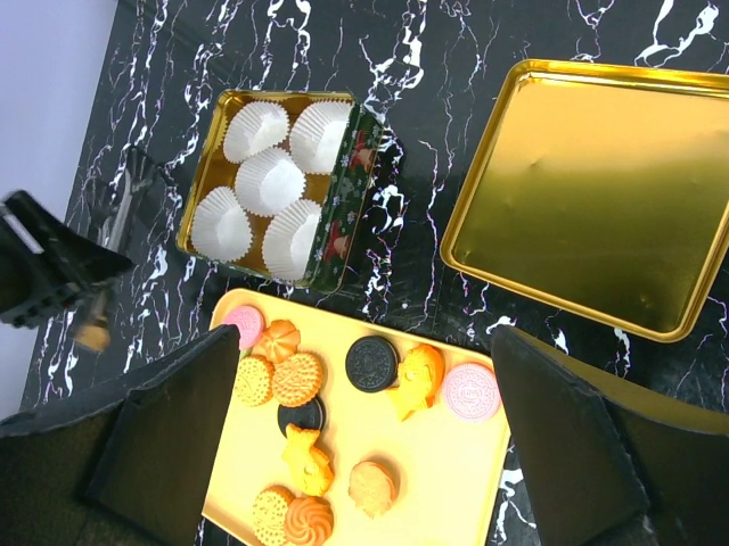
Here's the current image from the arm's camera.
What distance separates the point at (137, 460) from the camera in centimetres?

Approx. 8.4 centimeters.

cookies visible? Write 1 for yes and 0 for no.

1

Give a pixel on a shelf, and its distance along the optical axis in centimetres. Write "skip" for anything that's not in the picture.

skip

